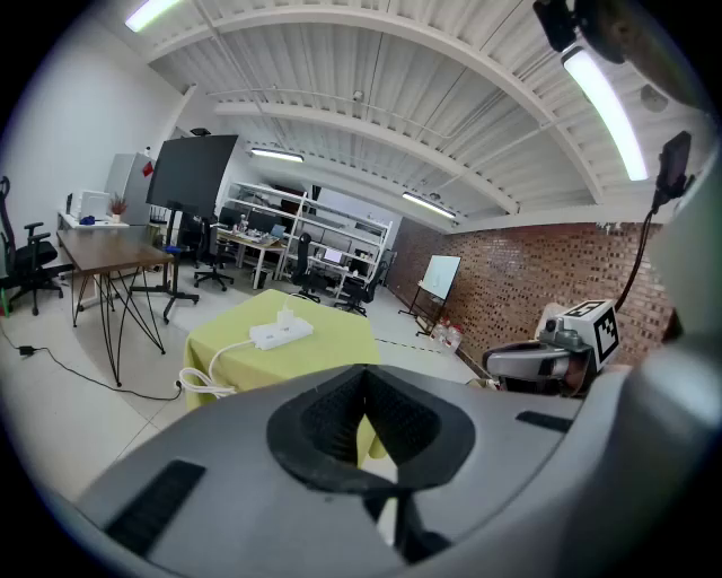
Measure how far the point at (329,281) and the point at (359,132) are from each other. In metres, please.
Around 2.71 m, point to point.
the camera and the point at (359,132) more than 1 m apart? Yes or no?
Yes.
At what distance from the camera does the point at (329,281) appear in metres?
About 3.59 m from the camera.
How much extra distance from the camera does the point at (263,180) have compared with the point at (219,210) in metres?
By about 1.16 m.
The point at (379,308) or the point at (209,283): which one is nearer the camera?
The point at (209,283), by the look of it.
